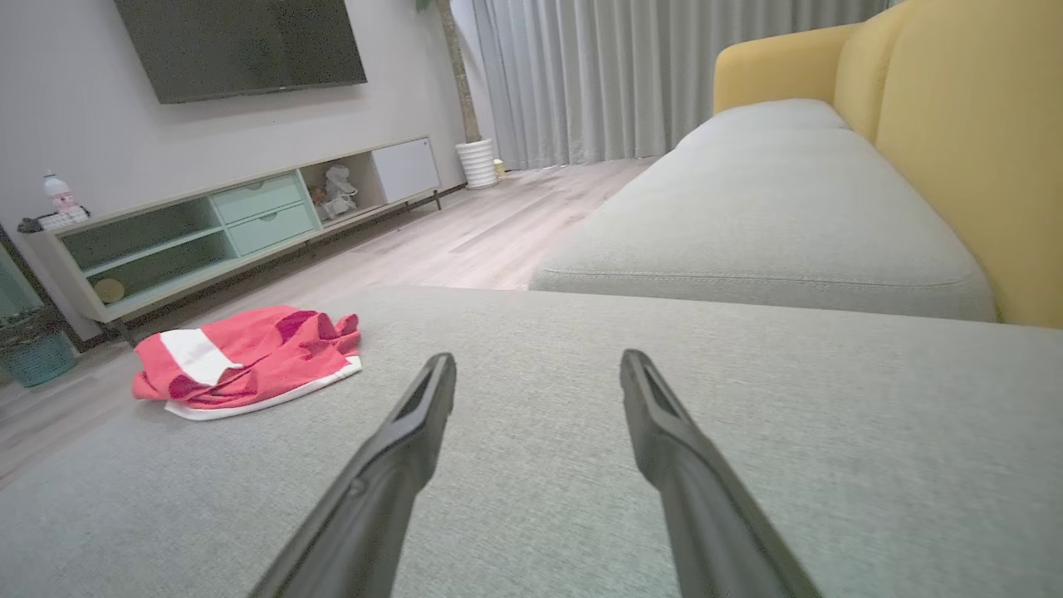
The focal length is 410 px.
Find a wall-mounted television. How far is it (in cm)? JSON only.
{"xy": [242, 41], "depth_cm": 194.0}
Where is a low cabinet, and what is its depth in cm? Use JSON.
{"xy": [207, 225], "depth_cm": 179.4}
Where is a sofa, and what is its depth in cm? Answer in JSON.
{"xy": [773, 240], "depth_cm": 49.8}
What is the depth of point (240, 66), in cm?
195.3
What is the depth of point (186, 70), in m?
1.765
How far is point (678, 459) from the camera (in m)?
0.075
